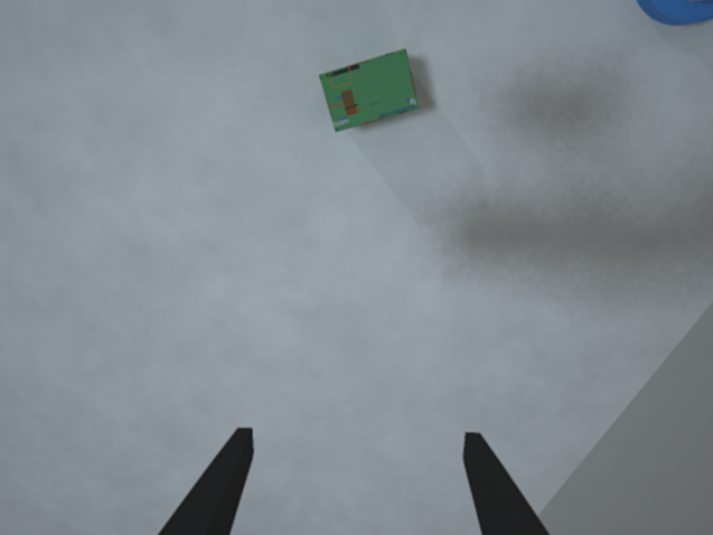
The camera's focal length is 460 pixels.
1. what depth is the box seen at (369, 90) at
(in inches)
About 12.3 inches
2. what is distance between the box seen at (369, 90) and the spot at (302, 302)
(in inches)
About 8.5 inches
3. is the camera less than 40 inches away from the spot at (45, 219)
Yep
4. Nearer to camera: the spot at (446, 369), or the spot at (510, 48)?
The spot at (510, 48)
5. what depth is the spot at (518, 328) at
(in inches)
About 17.9 inches
